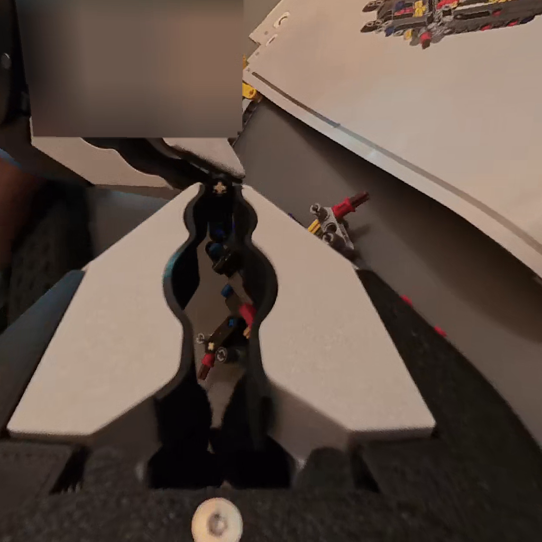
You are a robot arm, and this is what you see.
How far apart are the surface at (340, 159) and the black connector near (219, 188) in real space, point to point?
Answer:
Roughly 104 millimetres
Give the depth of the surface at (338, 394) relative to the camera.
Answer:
Roughly 72 millimetres
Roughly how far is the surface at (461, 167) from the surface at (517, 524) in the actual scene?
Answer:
Roughly 122 millimetres
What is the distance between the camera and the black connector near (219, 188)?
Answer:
Roughly 137 millimetres
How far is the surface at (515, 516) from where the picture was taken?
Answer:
Roughly 61 millimetres
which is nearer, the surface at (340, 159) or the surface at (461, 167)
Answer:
The surface at (461, 167)
